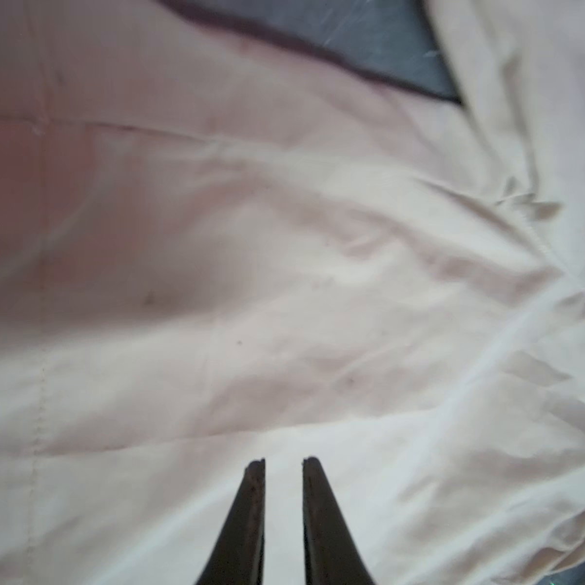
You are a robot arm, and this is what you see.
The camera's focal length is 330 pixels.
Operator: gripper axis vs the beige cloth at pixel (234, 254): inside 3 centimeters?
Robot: no
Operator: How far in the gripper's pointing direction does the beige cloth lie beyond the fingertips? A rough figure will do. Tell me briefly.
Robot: About 5 centimeters.
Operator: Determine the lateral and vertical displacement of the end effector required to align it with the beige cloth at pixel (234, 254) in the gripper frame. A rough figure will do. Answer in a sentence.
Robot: Move the gripper 2 centimeters to the left and 4 centimeters up.
